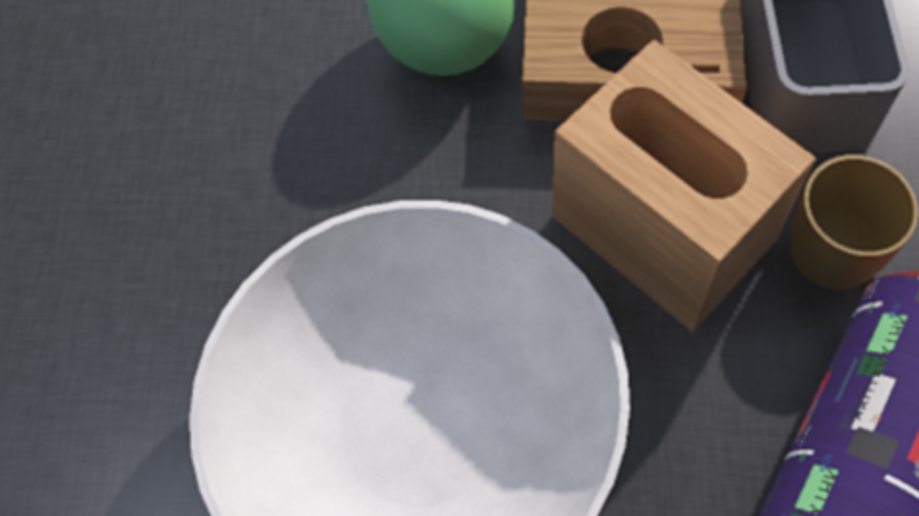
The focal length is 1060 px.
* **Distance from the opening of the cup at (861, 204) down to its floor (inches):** 1.6 inches
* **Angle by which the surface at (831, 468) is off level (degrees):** 38°
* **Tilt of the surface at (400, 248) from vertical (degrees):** 34°
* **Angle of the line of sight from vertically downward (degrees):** 24°
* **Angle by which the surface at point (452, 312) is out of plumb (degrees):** 57°
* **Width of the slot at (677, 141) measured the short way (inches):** 1.0 inches
